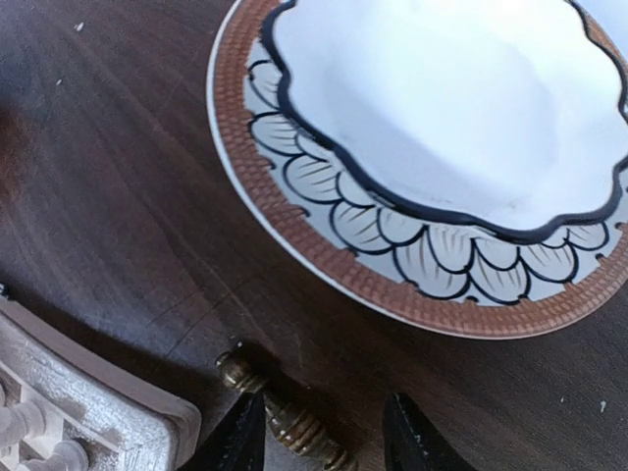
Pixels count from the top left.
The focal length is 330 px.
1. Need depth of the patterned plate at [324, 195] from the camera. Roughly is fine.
12cm from the camera.
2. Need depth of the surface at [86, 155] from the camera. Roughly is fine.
15cm from the camera.
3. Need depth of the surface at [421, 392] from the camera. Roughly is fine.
12cm from the camera.
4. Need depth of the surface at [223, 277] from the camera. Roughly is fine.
13cm from the camera.
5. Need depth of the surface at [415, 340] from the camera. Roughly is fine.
12cm from the camera.
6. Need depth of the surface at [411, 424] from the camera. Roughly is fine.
7cm from the camera.
